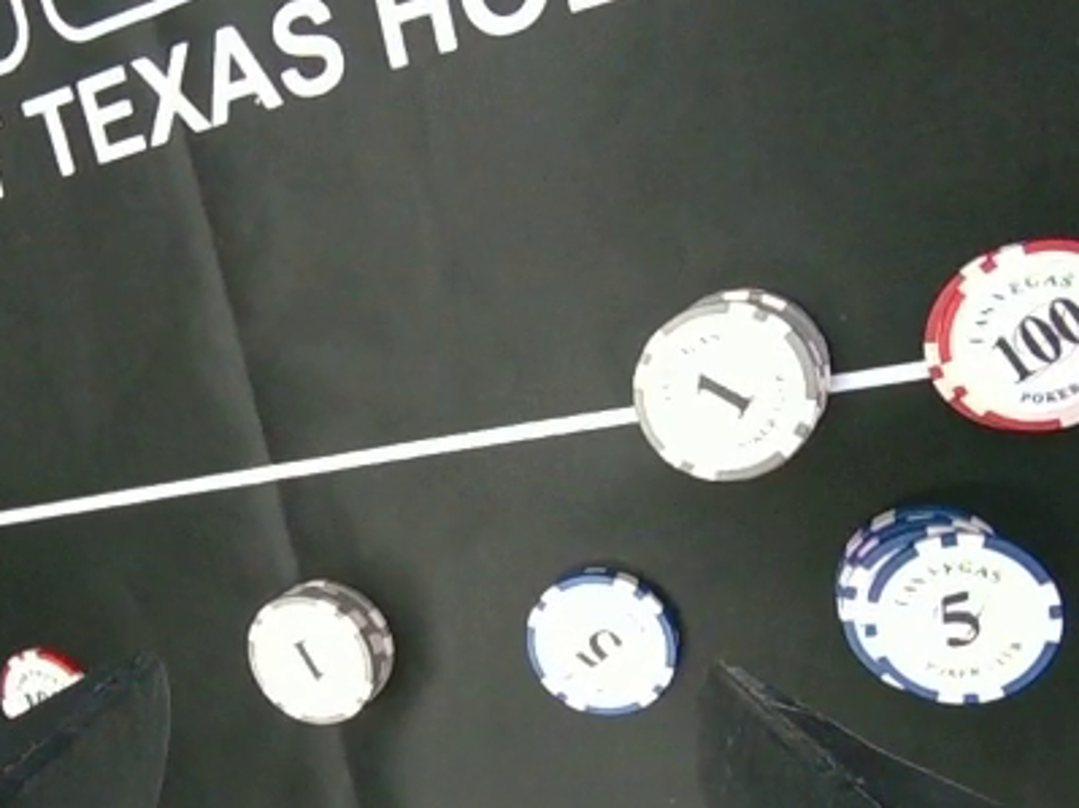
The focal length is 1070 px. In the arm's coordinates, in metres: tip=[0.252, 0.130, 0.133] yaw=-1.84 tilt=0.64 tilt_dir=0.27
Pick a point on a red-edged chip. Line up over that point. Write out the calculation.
Red-edged chip: at (1042, 325)
Where the gripper would land: (627, 461)
Gap right in the image: about 0.088 m
Gap up in the image: about 0.040 m
Image right, in the arm's axes = (cos(yaw), sin(yaw)) = (cos(-1.84), sin(-1.84)) = (-0.266, -0.964)
Image up, in the arm's axes = (-sin(yaw), cos(yaw)) = (0.964, -0.266)
Move = gap right * image right + gap up * image up = 0.088 * (-0.266, -0.964) + 0.040 * (0.964, -0.266) = (0.015, -0.095) m
New position = tip + move = (0.252, 0.130) + (0.015, -0.095) = (0.267, 0.035) m
Distance to move = sqrt(0.015^2 + (-0.095)^2) = 0.096 m
Already lined up (within 0.02 m)? 0.096 >= 0.02, so no
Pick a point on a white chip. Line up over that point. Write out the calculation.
White chip: at (731, 385)
Where the gripper would land: (627, 461)
Gap right in the image: about 0.026 m
Gap up in the image: about 0.025 m
Image right, in the arm's axes = (cos(yaw), sin(yaw)) = (cos(-1.84), sin(-1.84)) = (-0.266, -0.964)
Image up, in the arm's axes = (-sin(yaw), cos(yaw)) = (0.964, -0.266)
Move = gap right * image right + gap up * image up = 0.026 * (-0.266, -0.964) + 0.025 * (0.964, -0.266) = (0.017, -0.032) m
New position = tip + move = (0.252, 0.130) + (0.017, -0.032) = (0.269, 0.098) m
Distance to move = sqrt(0.017^2 + (-0.032)^2) = 0.036 m
Already lined up (within 0.02 m)? 0.036 >= 0.02, so no
